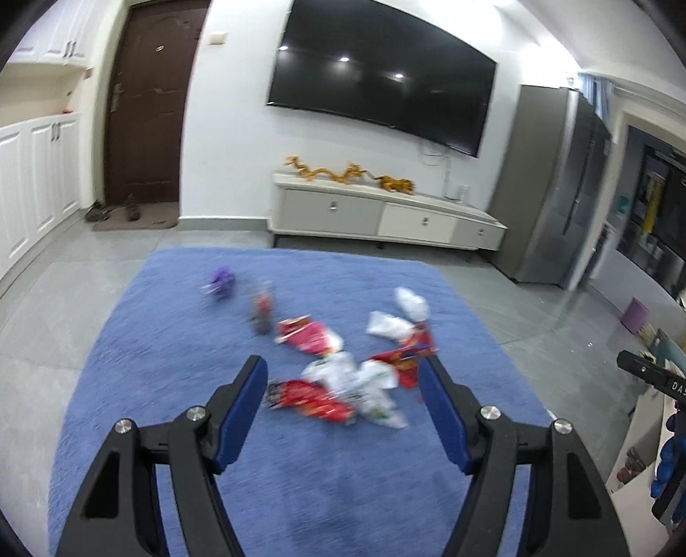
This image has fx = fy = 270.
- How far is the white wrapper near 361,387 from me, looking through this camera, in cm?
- 22.7 centimetres
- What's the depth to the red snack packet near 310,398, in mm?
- 236 millimetres
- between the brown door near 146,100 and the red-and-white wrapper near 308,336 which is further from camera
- The brown door
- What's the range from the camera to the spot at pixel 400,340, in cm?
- 34.0 centimetres
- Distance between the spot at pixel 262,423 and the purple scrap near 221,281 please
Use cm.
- 20.0 centimetres
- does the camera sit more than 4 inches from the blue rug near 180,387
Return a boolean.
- True
